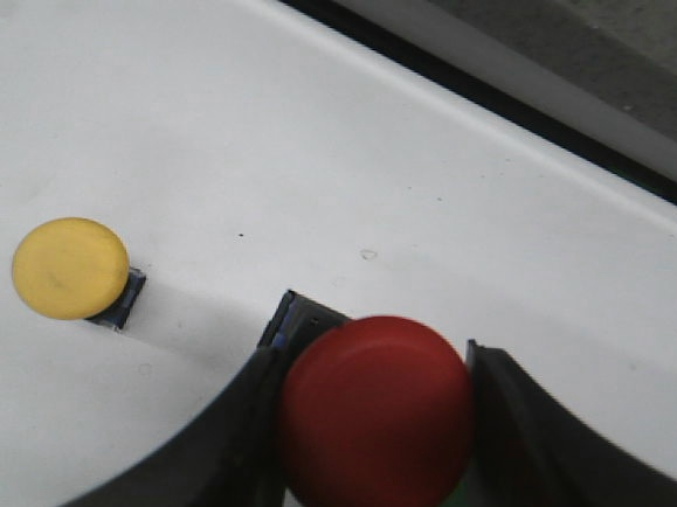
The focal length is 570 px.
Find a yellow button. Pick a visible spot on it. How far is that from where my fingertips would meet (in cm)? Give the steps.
Where the fingertips would meet: at (373, 420), depth ≈ 11.6 cm
Yellow button: at (71, 265), depth ≈ 20.9 cm
Ahead = object depth − fingertip depth = 20.9 − 11.6 = 9.3 cm
Right of the fingertips ≈ -10.8 cm
Down from the fingertips ≈ -3.0 cm
Total distance = √(ahead² + right² + down²) = √(9.3² + (-10.8)² + (-3.0)²) = 14.6 cm
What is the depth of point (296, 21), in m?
0.336
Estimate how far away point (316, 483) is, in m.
0.102
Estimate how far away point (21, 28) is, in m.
0.289
